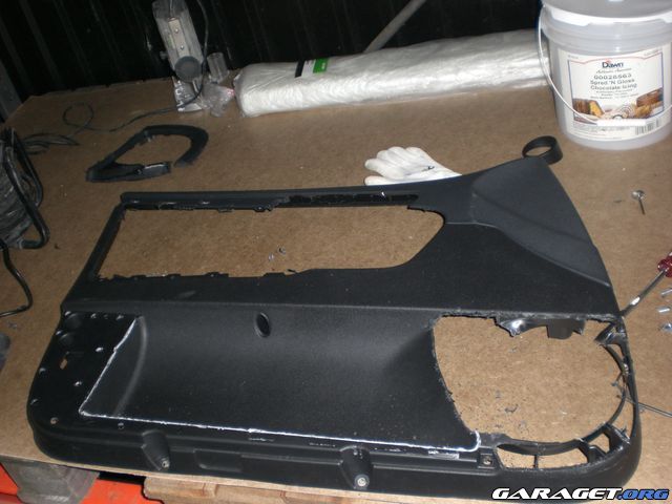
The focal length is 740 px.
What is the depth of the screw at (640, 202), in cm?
122.5
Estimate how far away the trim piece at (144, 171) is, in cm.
178.0
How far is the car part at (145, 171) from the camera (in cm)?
178.0
